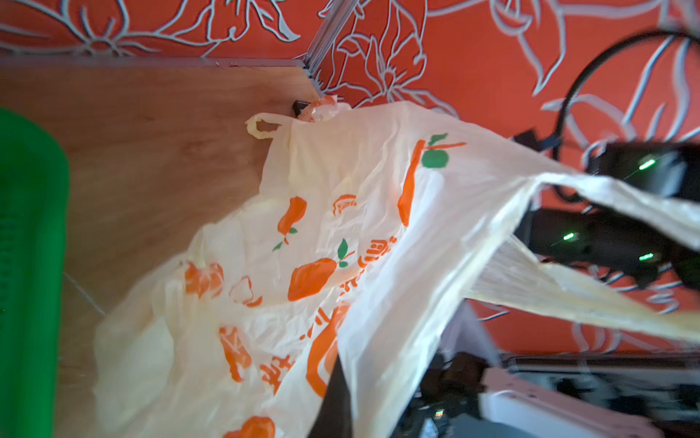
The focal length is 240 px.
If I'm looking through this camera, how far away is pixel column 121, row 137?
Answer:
around 351 mm
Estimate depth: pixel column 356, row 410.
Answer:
around 67 mm
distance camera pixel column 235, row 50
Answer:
around 540 mm
